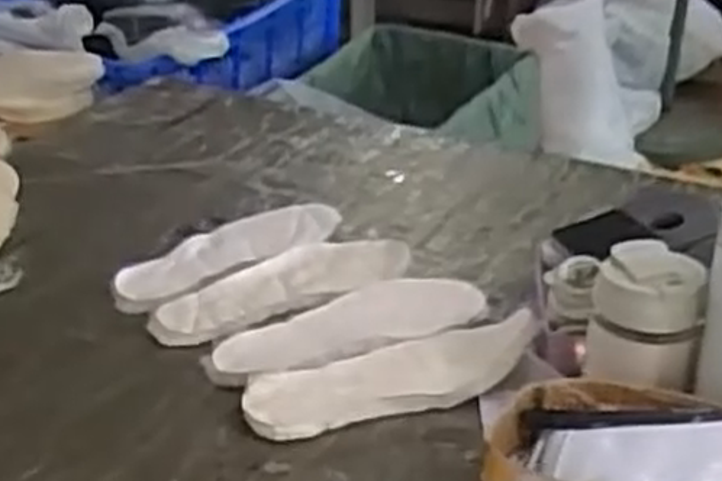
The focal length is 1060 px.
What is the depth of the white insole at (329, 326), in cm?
102.8
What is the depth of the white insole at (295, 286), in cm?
109.7
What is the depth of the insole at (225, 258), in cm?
116.2
